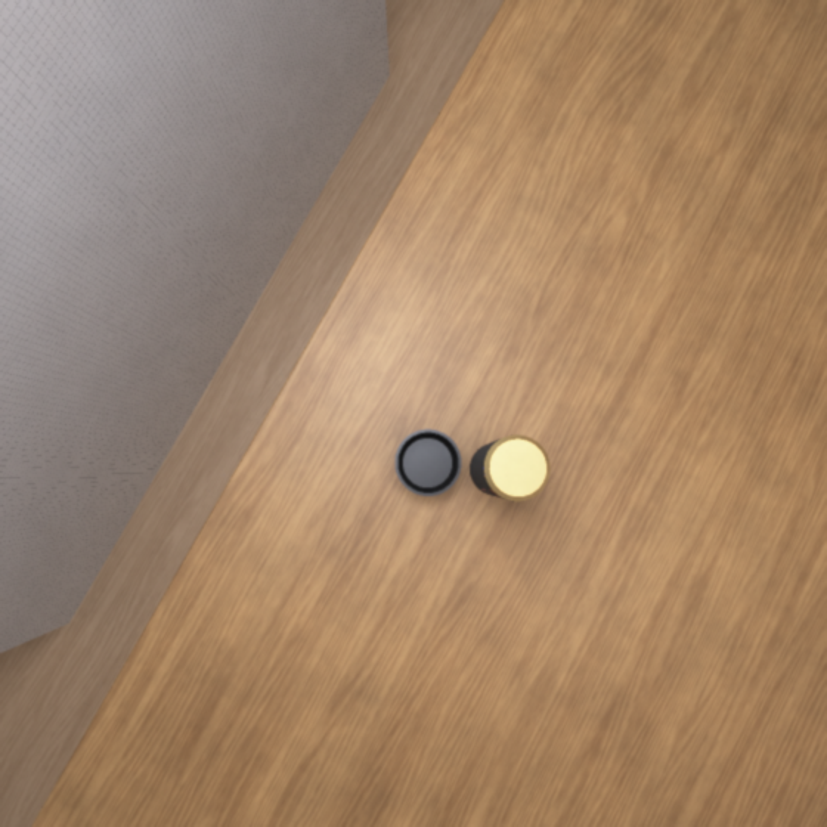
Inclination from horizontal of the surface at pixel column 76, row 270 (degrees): 90 degrees
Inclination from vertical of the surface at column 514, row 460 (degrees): 90 degrees
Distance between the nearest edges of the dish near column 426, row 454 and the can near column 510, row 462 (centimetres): 1 cm
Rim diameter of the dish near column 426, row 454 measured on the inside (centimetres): 6 cm
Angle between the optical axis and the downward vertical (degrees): 6 degrees
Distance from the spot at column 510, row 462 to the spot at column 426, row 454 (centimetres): 15 cm
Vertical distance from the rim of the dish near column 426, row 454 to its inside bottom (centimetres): 2 cm
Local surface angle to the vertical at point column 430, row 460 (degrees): 90 degrees
